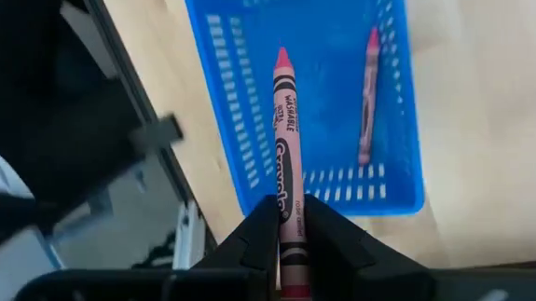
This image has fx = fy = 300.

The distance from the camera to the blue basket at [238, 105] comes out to 0.206 meters.
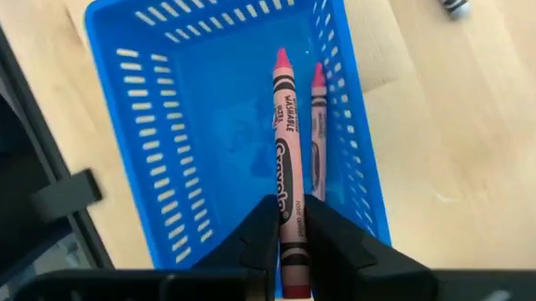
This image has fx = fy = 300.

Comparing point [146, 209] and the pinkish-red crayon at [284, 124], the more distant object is point [146, 209].
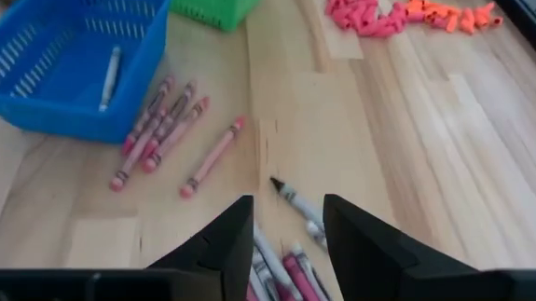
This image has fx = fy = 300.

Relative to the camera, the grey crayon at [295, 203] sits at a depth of 0.238 meters.
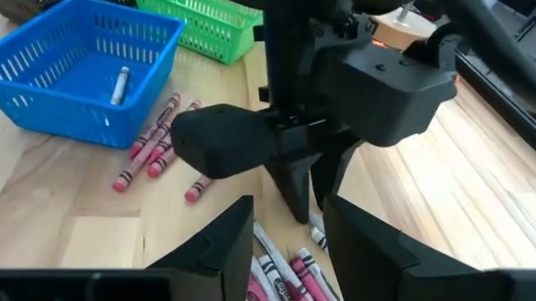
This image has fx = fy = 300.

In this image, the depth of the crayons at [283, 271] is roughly 0.201 meters.
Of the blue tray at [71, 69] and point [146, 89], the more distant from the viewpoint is the blue tray at [71, 69].
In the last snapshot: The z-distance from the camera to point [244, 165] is 0.172 meters.
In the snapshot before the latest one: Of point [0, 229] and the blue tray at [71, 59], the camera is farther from the blue tray at [71, 59].
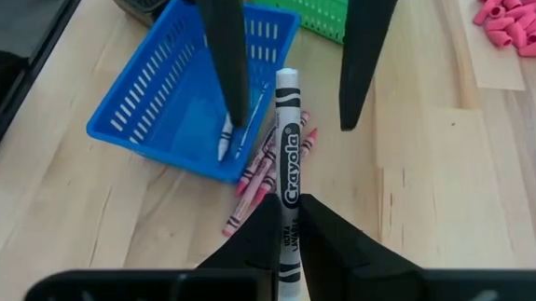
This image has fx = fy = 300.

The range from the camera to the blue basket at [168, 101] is 0.275 meters.
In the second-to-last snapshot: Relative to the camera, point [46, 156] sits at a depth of 0.228 meters.
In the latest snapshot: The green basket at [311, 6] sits 0.281 meters from the camera.
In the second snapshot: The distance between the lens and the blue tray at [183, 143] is 0.184 meters.
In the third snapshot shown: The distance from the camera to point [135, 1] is 0.283 meters.
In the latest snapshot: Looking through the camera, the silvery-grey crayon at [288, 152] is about 0.102 meters away.
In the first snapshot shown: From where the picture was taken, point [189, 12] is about 0.174 meters away.
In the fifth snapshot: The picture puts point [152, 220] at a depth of 0.232 meters.
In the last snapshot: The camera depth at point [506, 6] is 0.311 meters.
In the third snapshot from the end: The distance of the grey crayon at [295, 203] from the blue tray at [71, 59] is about 0.253 meters.
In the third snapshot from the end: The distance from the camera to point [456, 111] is 0.323 meters.
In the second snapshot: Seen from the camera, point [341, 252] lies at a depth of 0.066 meters.
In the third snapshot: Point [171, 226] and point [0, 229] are 0.113 meters apart.
